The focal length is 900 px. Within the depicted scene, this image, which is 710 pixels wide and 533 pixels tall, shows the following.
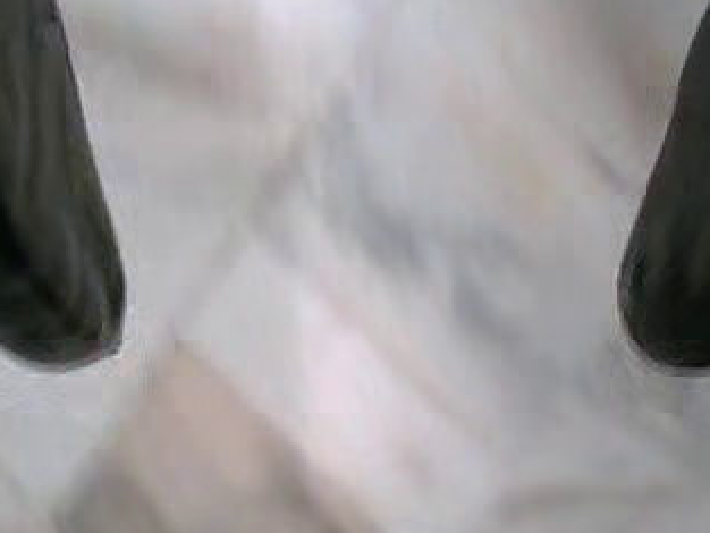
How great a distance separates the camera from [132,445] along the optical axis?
2.415 ft

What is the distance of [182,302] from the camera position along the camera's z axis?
0.70 metres

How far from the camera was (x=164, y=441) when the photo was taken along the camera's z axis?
73.1cm

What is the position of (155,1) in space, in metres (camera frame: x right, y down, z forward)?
(-0.138, -0.181, 0.652)

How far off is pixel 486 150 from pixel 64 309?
583 millimetres

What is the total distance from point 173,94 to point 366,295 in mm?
200

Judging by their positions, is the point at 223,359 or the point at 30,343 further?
the point at 223,359

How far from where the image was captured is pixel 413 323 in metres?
0.68

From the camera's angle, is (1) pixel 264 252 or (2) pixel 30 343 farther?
(1) pixel 264 252

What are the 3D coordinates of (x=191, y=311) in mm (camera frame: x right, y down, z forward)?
(-127, 35, 700)

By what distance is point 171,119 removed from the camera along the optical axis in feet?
2.20

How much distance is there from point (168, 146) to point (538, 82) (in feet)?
0.87

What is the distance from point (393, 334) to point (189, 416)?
7.11 inches

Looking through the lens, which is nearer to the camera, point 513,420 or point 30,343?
point 30,343

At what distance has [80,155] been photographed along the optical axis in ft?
0.30

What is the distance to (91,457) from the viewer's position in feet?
2.44

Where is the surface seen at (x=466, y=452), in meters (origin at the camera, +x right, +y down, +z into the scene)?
(0.088, 0.148, 0.708)

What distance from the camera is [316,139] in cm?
66.1

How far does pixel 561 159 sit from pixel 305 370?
0.25 metres

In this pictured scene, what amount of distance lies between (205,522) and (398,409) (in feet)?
0.65

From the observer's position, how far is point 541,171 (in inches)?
25.46
